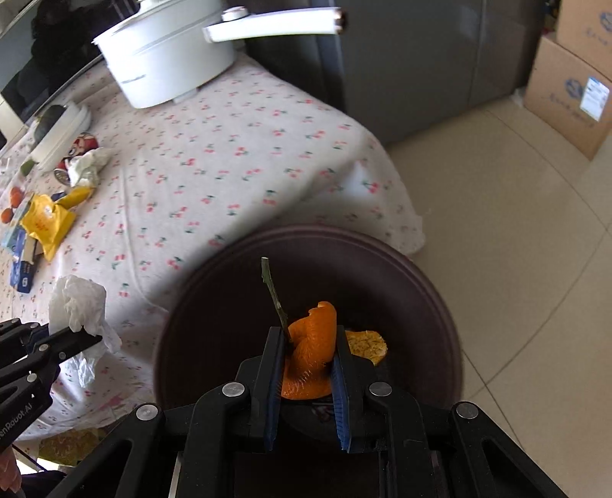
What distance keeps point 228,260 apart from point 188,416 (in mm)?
164

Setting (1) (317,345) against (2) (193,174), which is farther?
(2) (193,174)

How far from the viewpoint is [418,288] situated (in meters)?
0.188

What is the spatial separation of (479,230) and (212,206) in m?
0.490

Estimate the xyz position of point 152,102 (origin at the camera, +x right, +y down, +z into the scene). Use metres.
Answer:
(-0.248, -0.252, 0.339)

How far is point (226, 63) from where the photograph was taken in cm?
35.2

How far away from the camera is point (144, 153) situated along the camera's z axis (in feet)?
0.955

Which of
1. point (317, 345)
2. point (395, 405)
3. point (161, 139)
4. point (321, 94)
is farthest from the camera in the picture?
point (321, 94)

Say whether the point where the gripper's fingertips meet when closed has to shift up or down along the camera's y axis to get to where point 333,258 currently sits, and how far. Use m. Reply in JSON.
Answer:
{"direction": "up", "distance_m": 0.035}

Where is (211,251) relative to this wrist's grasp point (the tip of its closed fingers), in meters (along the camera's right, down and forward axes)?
(-0.074, -0.041, 0.076)

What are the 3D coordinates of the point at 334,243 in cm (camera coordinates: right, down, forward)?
(2.6, -1.1, 22.6)

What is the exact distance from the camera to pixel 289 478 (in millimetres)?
212

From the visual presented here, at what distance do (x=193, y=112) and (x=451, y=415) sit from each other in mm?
409

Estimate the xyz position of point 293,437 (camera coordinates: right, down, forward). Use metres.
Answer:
(-0.015, 0.266, 0.334)

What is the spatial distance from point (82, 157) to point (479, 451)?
434 millimetres

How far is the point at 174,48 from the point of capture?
27.0 centimetres

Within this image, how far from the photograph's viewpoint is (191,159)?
0.258 metres

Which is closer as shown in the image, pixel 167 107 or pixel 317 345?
pixel 317 345

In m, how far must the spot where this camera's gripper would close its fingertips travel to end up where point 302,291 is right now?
0.170

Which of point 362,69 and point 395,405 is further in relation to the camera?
point 362,69

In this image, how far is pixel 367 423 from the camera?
0.214ft

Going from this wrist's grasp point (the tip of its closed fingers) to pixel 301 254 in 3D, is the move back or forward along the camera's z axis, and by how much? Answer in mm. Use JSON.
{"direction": "forward", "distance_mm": 114}

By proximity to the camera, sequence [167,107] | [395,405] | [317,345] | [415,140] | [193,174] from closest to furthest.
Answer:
1. [395,405]
2. [317,345]
3. [193,174]
4. [167,107]
5. [415,140]

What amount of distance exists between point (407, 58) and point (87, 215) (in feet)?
1.898

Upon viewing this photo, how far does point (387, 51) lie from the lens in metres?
0.352

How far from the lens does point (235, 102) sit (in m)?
0.304

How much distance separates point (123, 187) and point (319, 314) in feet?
0.969
